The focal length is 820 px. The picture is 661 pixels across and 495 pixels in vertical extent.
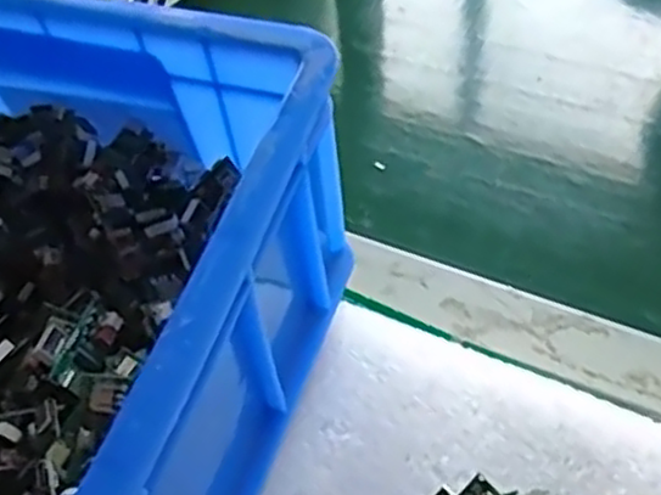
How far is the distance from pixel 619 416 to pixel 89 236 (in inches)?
8.73

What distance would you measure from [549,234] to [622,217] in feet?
0.129

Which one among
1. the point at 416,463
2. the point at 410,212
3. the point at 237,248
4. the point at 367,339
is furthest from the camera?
the point at 410,212

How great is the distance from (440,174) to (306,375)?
17.1 centimetres

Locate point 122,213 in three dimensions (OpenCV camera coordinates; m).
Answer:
(-0.085, -0.014, 0.333)

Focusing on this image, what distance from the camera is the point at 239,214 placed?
0.248 metres

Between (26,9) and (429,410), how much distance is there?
231 mm

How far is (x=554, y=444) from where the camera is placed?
324 mm

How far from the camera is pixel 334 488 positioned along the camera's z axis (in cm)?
32.3

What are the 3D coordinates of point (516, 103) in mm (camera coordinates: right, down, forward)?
(115, -89, 497)

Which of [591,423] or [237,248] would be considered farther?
[591,423]

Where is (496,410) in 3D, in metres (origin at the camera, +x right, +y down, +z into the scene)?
(0.067, 0.065, 0.334)

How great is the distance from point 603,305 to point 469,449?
0.119m

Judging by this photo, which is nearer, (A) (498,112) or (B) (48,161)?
(B) (48,161)

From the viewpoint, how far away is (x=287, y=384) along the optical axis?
0.341 meters

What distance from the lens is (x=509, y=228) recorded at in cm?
43.6

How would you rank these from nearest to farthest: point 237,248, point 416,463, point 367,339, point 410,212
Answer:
point 237,248 < point 416,463 < point 367,339 < point 410,212

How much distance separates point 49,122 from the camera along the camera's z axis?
0.354m

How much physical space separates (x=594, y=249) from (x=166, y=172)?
21.8 centimetres

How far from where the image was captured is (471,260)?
427 millimetres

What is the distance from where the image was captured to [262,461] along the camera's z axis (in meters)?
0.326

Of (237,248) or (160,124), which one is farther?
(160,124)

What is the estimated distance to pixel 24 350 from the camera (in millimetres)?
297
